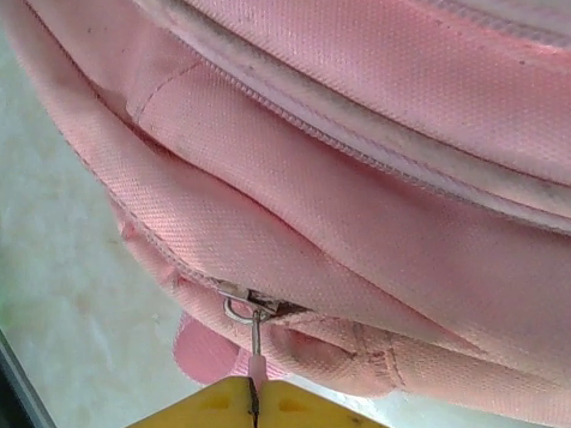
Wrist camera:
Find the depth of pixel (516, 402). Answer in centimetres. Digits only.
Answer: 9.6
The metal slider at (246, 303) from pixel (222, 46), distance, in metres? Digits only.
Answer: 0.054
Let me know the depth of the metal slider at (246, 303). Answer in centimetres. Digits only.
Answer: 10.1
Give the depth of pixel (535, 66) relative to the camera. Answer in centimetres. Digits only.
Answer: 7.8
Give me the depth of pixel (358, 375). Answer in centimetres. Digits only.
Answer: 10.7
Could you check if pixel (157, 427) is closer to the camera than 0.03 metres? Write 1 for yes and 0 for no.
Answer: 0
